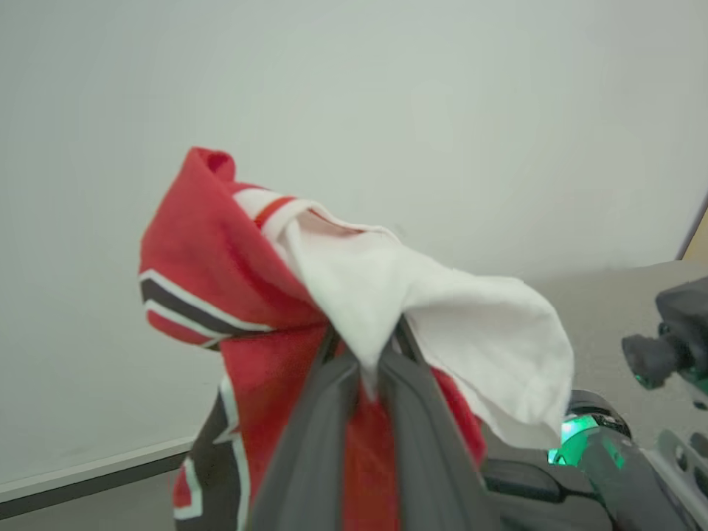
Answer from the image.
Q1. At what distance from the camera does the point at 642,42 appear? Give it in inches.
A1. 30.9

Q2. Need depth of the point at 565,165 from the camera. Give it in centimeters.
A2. 83.1

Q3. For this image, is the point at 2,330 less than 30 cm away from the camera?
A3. nope

